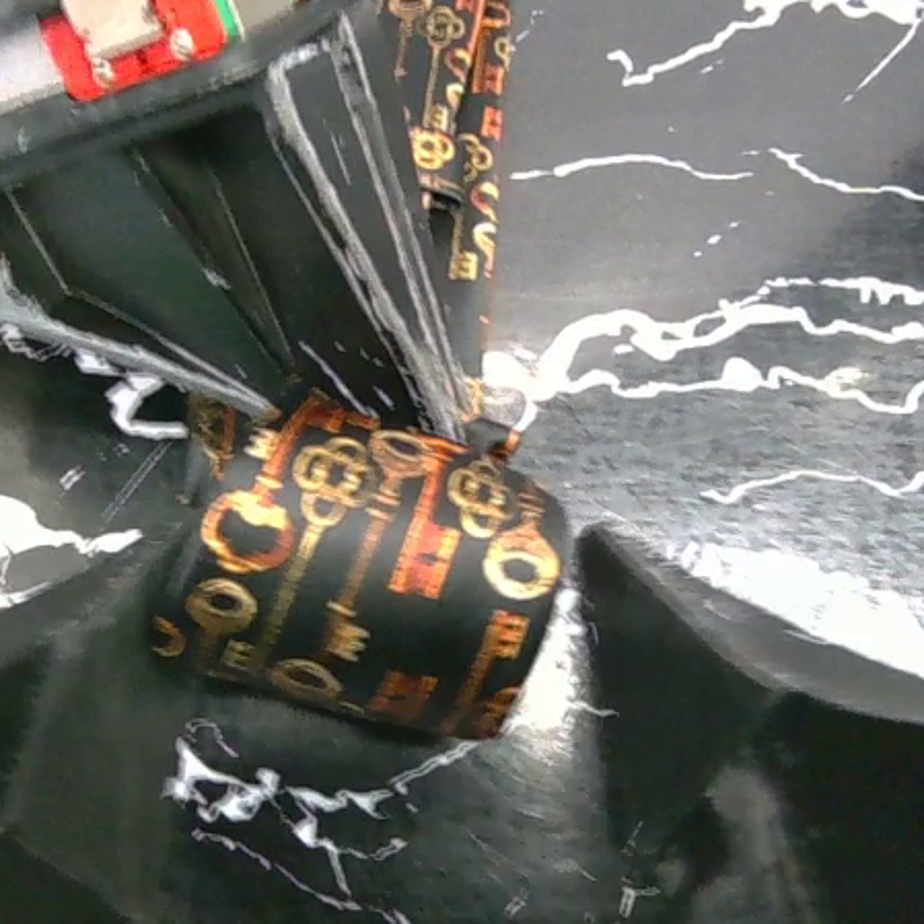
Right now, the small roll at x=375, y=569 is 4.3 cm from the gripper tips.
